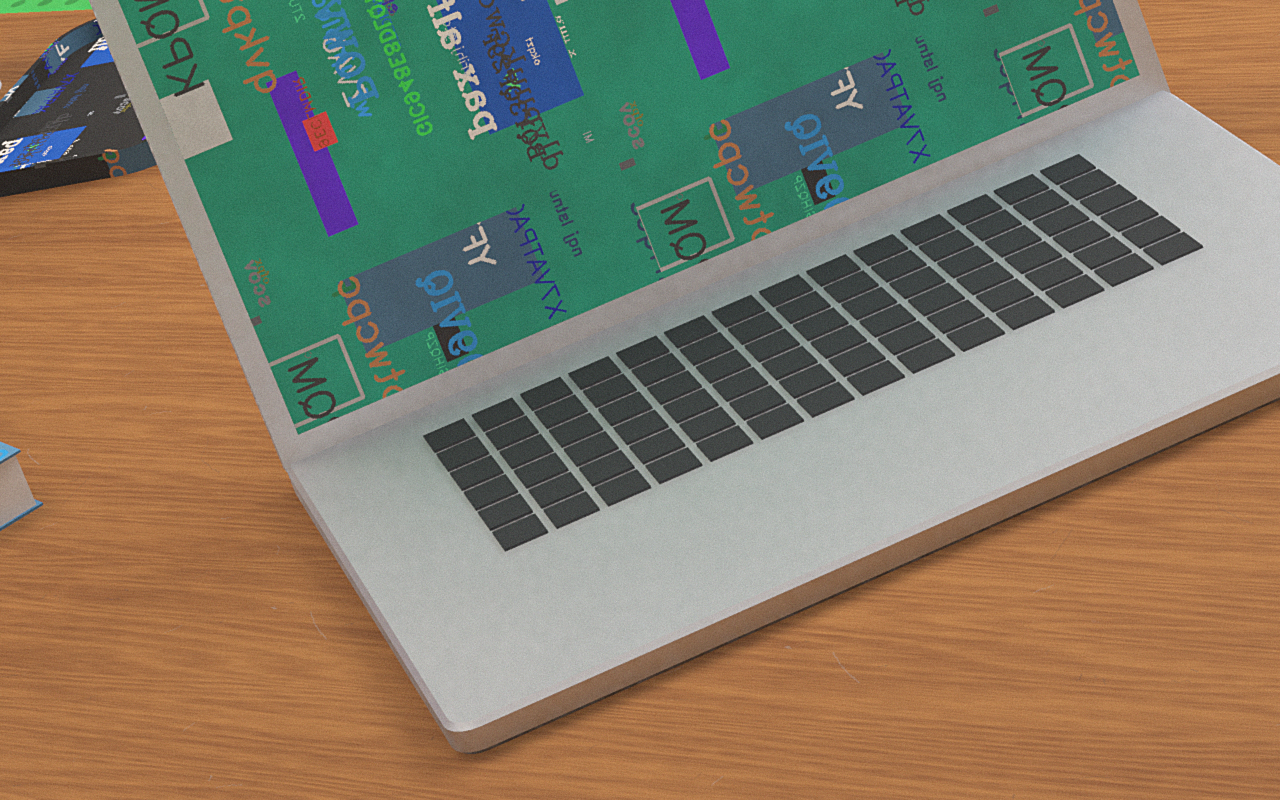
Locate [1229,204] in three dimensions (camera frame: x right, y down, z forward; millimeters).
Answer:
(206, -68, 1479)

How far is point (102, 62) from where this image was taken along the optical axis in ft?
6.640

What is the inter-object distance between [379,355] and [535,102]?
10.8 cm

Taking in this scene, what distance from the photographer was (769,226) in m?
1.558

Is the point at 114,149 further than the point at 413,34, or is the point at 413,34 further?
the point at 114,149

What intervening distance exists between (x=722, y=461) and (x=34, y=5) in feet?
11.137

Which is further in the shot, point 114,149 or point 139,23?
point 114,149

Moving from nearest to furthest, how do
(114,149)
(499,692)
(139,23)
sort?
(499,692), (139,23), (114,149)

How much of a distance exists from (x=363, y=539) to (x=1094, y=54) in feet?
1.113

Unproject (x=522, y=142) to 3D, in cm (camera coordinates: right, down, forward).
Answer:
(-4.3, -9.3, 153.4)

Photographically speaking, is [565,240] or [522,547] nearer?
[522,547]

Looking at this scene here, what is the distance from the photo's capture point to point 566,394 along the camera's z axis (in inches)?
59.39

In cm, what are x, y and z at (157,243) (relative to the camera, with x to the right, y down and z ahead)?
(-20.5, -6.7, 180.0)

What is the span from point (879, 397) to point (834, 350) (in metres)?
0.046

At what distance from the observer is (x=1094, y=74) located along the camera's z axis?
157.7cm

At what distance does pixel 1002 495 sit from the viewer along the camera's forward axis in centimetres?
134.7

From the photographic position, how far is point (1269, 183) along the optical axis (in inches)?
58.42

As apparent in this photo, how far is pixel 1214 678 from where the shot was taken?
1230 millimetres

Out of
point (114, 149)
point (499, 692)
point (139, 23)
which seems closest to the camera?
point (499, 692)

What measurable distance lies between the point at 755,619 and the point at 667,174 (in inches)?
10.28

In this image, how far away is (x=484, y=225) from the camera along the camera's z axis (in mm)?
1535

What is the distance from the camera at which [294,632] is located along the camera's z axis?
4.721 ft

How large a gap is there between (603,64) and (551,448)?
0.153 meters
